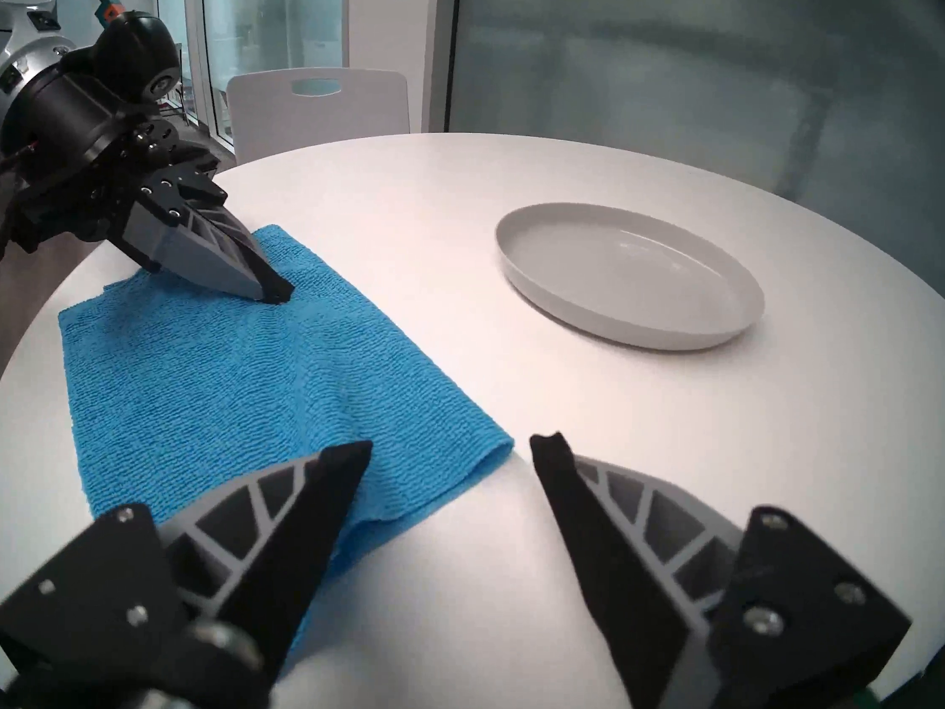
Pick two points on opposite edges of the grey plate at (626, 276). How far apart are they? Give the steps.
Real size ≈ 17.6 cm
Opposite edges: (497, 241), (761, 313)
Apparent size = √((761 - 497)² + (313 - 241)²) = 274 px
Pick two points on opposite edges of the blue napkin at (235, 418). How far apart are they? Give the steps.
Real size ≈ 14.8 cm
Opposite edges: (92, 513), (388, 319)
Apparent size = √((388 - 92)² + (513 - 319)²) = 354 px
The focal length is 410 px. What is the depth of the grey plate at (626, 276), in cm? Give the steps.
Depth = focal length · real size / apparent size = 410 · 17.6 / 274 = 26.3 cm
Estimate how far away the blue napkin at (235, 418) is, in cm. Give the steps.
Depth = focal length · real size / apparent size = 410 · 14.8 / 354 = 17.1 cm
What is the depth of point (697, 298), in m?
0.268
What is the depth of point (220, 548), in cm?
6.6
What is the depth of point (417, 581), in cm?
12.0
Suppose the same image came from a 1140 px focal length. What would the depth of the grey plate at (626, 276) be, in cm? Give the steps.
Depth = focal length · real size / apparent size = 1140 · 17.6 / 274 = 73.2 cm
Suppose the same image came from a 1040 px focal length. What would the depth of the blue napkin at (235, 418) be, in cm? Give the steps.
Depth = focal length · real size / apparent size = 1040 · 14.8 / 354 = 43.5 cm
